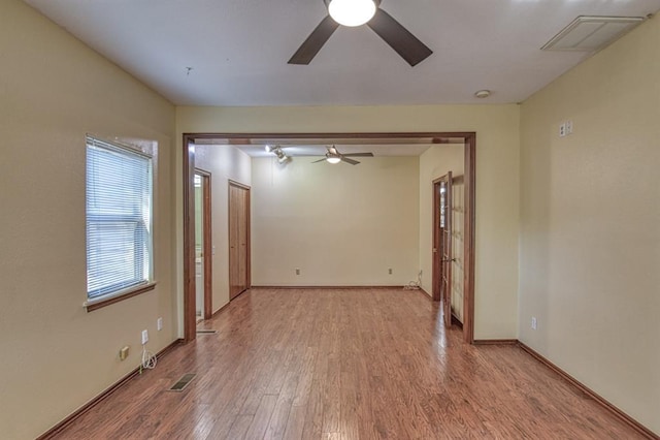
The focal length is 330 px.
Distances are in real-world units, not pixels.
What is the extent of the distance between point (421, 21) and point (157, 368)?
3.62m

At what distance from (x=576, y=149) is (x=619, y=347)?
1.57m

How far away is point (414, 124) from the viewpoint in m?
3.76

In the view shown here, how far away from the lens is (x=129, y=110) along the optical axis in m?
2.95

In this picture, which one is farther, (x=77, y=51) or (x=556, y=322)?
(x=556, y=322)

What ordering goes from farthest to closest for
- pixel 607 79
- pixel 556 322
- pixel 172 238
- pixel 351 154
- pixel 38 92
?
1. pixel 351 154
2. pixel 172 238
3. pixel 556 322
4. pixel 607 79
5. pixel 38 92

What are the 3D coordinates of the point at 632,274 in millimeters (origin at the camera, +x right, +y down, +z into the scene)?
(2062, 369, 2270)

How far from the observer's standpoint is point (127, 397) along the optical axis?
8.66ft

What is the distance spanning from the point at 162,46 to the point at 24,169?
1239mm

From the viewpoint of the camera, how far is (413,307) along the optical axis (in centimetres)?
532

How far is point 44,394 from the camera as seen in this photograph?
210cm

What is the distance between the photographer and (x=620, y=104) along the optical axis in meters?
2.38

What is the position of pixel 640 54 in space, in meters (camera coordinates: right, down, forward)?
(2.06, -1.10, 2.21)

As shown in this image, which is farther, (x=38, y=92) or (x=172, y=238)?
(x=172, y=238)

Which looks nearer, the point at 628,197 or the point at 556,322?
the point at 628,197

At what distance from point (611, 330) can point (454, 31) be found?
2.41m

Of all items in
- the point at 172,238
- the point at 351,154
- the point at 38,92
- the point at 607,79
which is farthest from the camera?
the point at 351,154

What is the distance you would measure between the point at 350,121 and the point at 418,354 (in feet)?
8.60

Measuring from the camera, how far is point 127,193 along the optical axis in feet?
9.61

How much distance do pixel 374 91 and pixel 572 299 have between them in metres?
2.59

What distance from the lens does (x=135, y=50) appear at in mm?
2520

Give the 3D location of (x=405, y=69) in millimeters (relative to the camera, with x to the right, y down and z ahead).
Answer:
(646, -1279, 2840)

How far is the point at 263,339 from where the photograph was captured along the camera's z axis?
3918 millimetres
